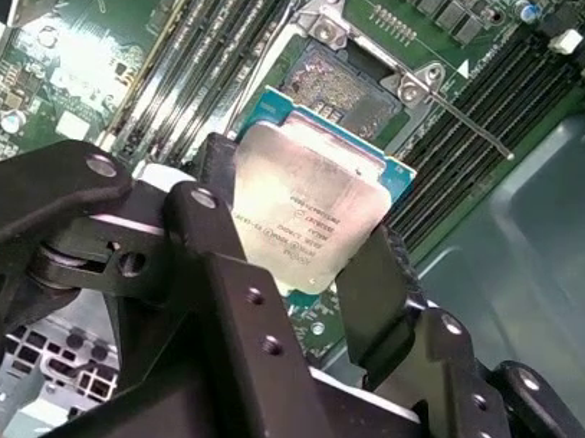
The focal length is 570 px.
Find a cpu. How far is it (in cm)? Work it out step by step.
Location: (312, 204)
Edges: (233, 159), (366, 239)
Apparent span = √((366 − 233)² + (239 − 159)²) = 155 px
Physical span ≈ 4.3 cm
Depth = focal length × physical span / apparent span = 570 × 4.3 / 155 = 15.8 cm
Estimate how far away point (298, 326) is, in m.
0.331
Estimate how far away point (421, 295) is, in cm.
13.5
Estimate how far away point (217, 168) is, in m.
0.133
